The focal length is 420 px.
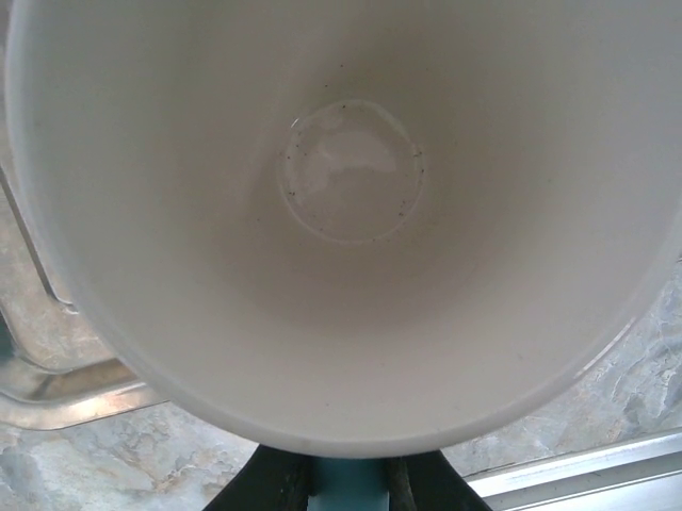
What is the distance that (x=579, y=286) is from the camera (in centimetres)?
6.0

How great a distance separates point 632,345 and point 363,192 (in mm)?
122

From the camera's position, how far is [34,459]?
176 millimetres

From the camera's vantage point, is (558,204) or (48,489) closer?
(558,204)

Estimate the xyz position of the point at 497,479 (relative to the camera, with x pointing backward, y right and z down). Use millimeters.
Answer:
(-171, 65, 92)

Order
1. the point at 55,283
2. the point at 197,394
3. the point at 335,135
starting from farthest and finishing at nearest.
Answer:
1. the point at 55,283
2. the point at 335,135
3. the point at 197,394

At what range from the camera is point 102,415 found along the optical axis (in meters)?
0.163

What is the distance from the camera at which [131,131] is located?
0.071 meters

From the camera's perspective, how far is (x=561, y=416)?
0.166 m

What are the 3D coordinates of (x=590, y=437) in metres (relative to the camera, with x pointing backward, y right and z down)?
(-0.167, 0.102, 0.073)

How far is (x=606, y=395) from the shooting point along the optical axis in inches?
6.46

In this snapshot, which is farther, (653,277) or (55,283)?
(55,283)

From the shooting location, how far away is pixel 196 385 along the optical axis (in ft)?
0.174

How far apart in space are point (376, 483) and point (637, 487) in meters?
0.160

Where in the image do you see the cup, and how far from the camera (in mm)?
[352, 213], 134 mm

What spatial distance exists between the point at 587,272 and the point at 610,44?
3.5 centimetres

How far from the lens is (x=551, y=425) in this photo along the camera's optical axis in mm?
167

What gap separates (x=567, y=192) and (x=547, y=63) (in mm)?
23
